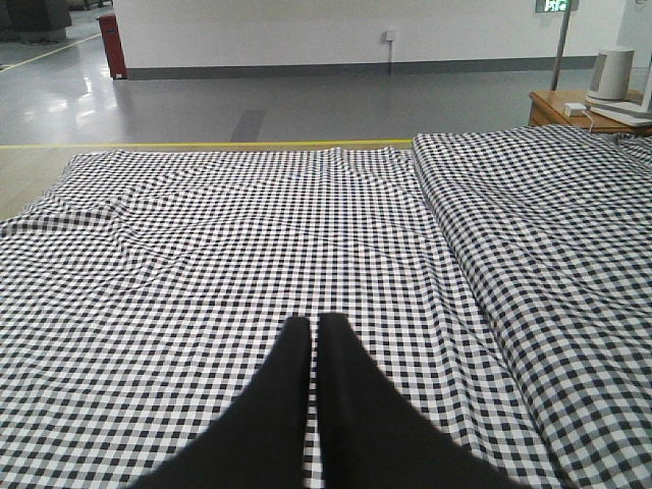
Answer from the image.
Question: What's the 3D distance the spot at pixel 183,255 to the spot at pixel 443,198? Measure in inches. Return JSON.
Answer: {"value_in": 21.8}

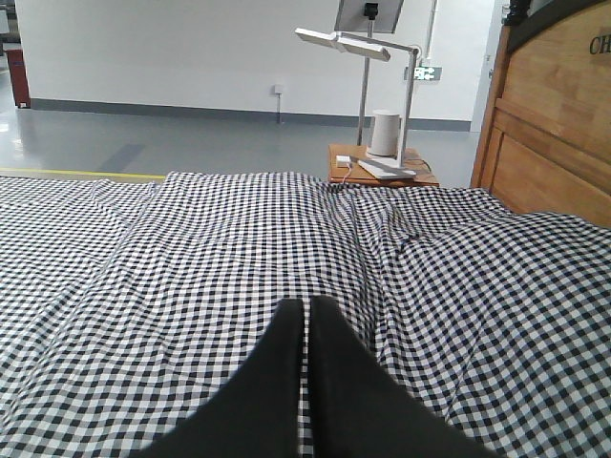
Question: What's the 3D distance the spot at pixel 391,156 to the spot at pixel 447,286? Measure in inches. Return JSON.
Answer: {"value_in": 44.9}

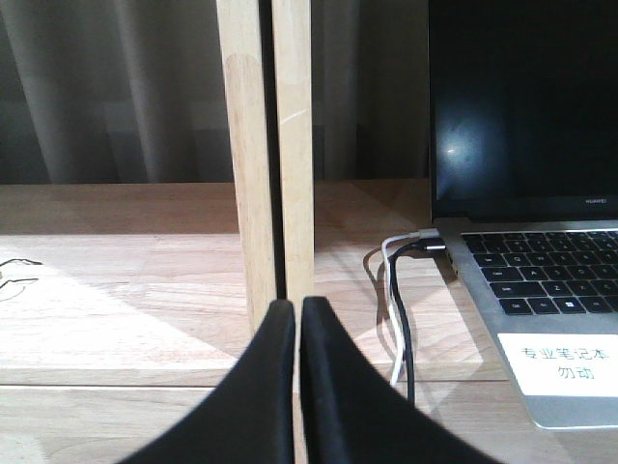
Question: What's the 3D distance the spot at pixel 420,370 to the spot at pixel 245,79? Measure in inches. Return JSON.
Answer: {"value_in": 8.9}

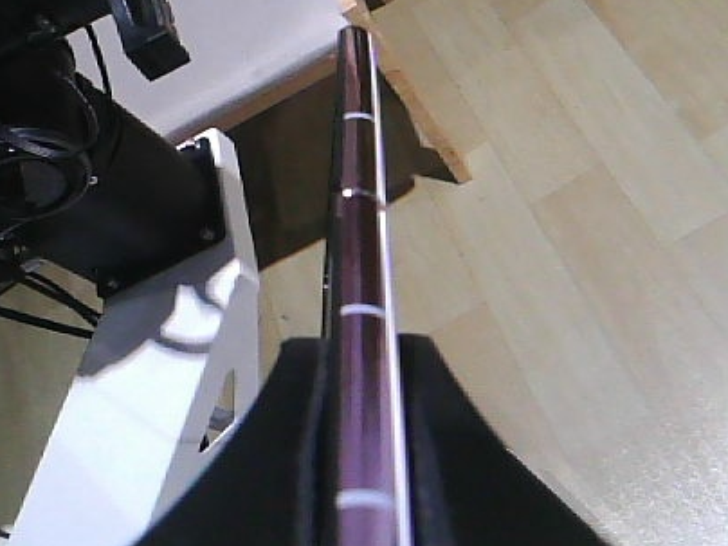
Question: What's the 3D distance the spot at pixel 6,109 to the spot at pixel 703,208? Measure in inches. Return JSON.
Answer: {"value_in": 41.2}

